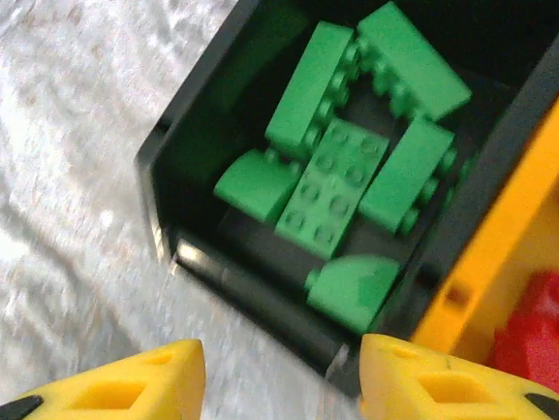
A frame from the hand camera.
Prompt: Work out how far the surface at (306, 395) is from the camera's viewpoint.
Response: 19.0 cm

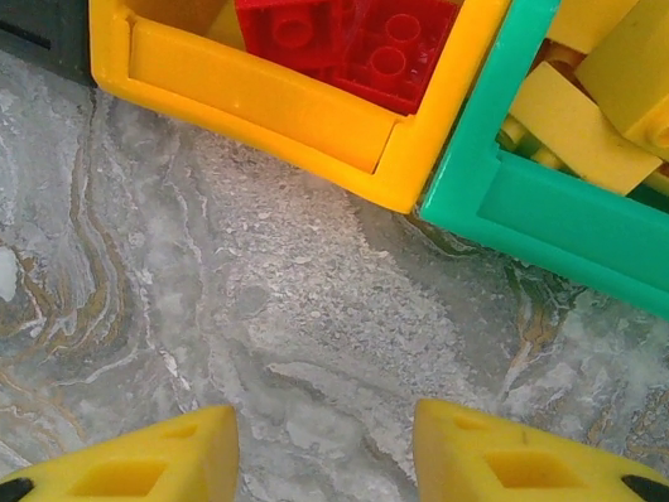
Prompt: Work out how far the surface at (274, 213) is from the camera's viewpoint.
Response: 18.7 cm

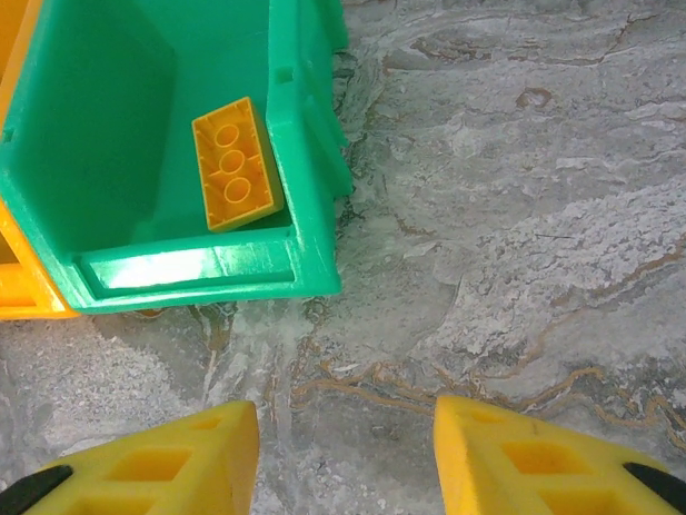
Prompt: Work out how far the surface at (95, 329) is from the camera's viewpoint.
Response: 22.2 cm

